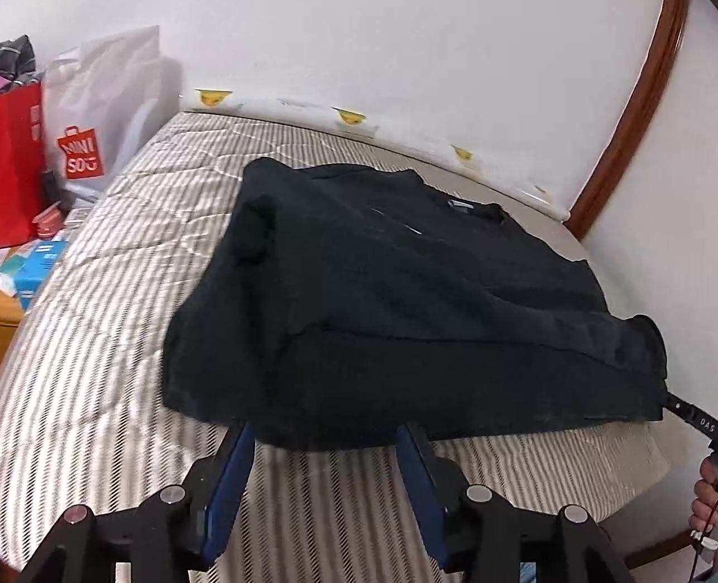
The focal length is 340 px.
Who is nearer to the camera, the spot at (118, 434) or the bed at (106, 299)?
spot at (118, 434)
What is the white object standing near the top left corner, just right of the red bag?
It is a white plastic shopping bag with a red logo.
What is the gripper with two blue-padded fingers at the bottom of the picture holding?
Nothing
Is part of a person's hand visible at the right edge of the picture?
Yes
